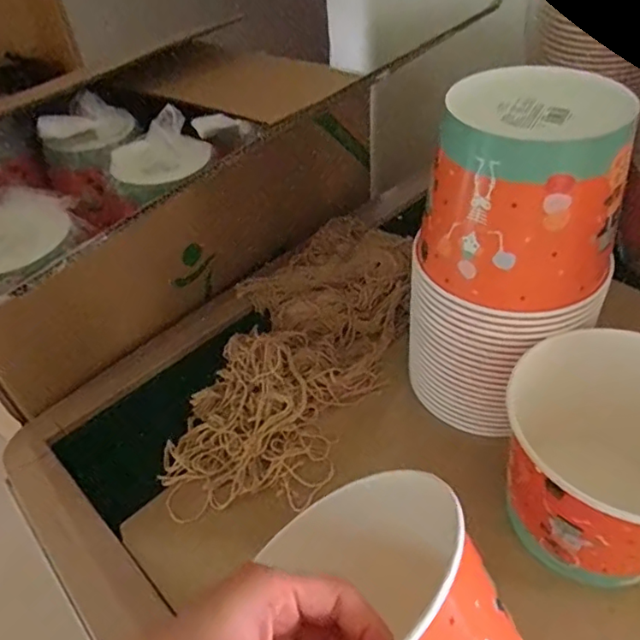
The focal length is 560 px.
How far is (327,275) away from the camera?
683mm

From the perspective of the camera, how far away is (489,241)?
0.401 metres

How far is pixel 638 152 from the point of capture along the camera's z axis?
0.596 metres

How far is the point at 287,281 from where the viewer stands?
2.294 ft

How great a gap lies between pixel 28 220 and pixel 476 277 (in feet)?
1.545

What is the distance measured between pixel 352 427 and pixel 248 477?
11.4 centimetres

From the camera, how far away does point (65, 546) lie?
525 mm

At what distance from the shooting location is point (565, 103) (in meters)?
0.401

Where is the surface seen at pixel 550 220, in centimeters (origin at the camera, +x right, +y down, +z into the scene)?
(15.7, -6.8, 37.9)

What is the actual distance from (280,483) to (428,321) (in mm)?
199

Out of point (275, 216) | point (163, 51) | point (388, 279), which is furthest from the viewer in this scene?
point (163, 51)

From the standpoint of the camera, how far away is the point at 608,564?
15.34 inches

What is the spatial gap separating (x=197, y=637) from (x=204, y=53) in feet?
2.942

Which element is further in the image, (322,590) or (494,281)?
(494,281)

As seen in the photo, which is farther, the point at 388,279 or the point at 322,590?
the point at 388,279

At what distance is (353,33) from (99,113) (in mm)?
697

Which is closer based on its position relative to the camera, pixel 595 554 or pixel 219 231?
pixel 595 554

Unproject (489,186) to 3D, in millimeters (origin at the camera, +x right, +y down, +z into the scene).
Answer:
(116, -91, 379)

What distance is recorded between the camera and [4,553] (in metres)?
1.133

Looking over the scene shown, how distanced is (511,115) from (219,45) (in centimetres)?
66.8

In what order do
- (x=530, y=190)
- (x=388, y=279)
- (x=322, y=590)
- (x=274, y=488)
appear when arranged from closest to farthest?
(x=322, y=590) → (x=530, y=190) → (x=274, y=488) → (x=388, y=279)

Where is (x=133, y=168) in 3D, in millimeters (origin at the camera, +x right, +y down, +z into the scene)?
(-233, -189, 695)

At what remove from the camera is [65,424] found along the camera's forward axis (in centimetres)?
58.7
